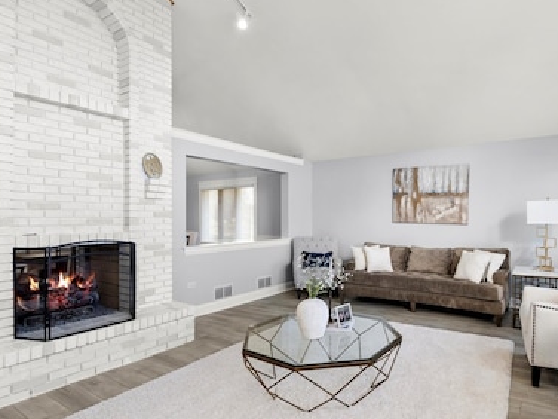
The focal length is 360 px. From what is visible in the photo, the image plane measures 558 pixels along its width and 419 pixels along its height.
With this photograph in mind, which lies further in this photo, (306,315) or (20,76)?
(20,76)

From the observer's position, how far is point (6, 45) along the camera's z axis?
3.02m

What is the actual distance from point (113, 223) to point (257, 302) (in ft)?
7.46

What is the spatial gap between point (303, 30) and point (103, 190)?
2501 mm

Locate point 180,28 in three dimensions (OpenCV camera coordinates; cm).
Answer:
(-106, -205, 441)

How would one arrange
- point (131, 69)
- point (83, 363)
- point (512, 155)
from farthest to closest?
point (512, 155) > point (131, 69) > point (83, 363)

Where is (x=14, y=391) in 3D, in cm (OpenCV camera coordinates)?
(-170, 121, 274)

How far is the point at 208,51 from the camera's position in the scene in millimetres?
4569

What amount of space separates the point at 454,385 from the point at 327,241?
3.43 m

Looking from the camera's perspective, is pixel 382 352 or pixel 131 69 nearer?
pixel 382 352

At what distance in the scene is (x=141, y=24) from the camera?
12.7 feet

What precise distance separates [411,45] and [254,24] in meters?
1.69

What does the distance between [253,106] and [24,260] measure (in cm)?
319

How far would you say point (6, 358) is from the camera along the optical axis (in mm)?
2705

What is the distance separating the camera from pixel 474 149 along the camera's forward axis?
475 cm

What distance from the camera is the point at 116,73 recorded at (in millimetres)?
3769

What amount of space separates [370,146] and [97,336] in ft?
13.6

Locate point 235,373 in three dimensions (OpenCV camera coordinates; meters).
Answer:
(-0.30, 1.25, 2.84)

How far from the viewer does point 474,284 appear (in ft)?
12.9

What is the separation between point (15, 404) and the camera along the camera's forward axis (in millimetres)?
2709

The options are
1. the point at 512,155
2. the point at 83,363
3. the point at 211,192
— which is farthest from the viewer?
the point at 211,192

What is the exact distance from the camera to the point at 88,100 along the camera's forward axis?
3.43 meters
